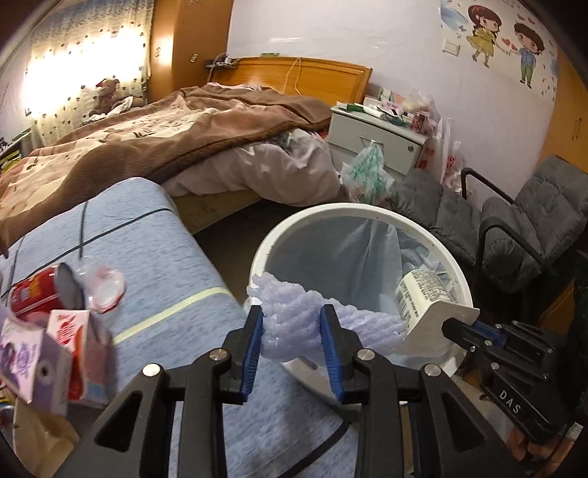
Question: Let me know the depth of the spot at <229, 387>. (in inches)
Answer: Roughly 2.4 inches.

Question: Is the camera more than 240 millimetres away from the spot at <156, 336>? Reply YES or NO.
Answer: NO.

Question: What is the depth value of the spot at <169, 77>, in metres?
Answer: Roughly 1.283 metres.

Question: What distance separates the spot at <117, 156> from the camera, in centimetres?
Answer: Roughly 39.6 centimetres.

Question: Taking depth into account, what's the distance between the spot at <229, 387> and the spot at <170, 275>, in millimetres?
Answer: Roughly 163 millimetres.

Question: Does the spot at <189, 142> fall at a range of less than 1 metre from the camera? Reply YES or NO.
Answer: YES.

